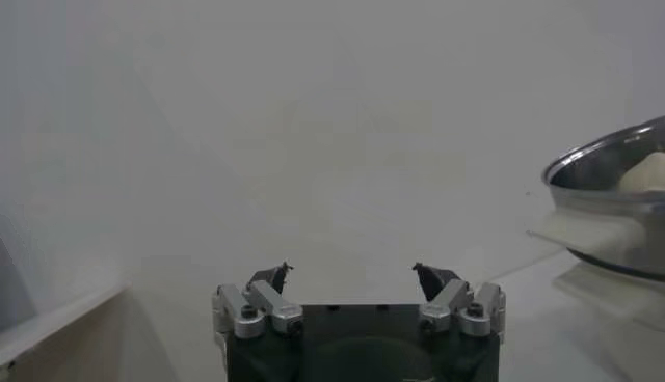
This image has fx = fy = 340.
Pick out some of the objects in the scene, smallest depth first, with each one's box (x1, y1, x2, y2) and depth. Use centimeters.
1. beige object: [529, 209, 645, 261]; 26.1 cm
2. silver metal pot: [533, 117, 665, 281]; 27.4 cm

